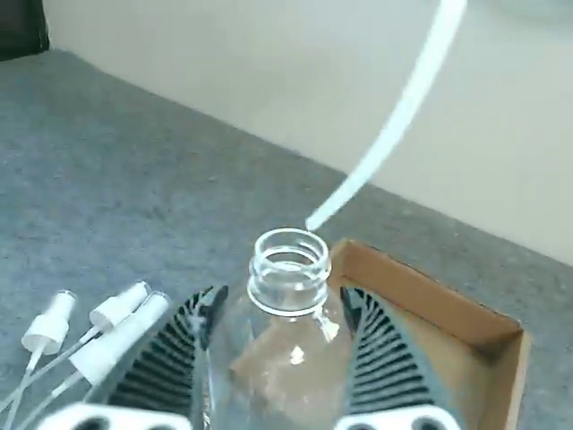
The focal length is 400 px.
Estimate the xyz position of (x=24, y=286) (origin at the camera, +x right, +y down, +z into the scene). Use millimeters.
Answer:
(-207, 54, 306)

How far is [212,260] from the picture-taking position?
0.354m

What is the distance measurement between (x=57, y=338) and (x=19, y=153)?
0.864ft

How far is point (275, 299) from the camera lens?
106 mm

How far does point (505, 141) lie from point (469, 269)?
131 mm

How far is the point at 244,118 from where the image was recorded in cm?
53.8

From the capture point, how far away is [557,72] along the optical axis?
0.354m

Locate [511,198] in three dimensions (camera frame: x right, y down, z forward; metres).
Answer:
(0.223, -0.018, 0.424)

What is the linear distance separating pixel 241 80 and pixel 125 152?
0.168m

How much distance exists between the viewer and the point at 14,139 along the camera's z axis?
44.8 cm

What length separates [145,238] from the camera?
1.187ft

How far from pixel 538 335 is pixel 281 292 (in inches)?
12.86

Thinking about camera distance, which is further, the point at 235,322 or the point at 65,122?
the point at 65,122

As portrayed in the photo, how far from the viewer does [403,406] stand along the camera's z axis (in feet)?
0.262

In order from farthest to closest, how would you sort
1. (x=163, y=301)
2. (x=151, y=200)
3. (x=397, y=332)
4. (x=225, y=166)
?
(x=225, y=166) > (x=151, y=200) > (x=163, y=301) > (x=397, y=332)

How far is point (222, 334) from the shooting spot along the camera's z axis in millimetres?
109

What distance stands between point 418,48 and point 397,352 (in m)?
0.377

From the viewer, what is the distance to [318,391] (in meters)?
0.105

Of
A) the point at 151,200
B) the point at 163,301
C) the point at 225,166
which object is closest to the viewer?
the point at 163,301

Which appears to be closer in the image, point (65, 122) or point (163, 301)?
point (163, 301)

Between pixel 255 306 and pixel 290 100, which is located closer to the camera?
pixel 255 306

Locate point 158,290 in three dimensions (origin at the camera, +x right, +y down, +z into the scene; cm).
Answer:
(-11.0, 6.0, 32.1)

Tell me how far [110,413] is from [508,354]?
0.972 ft
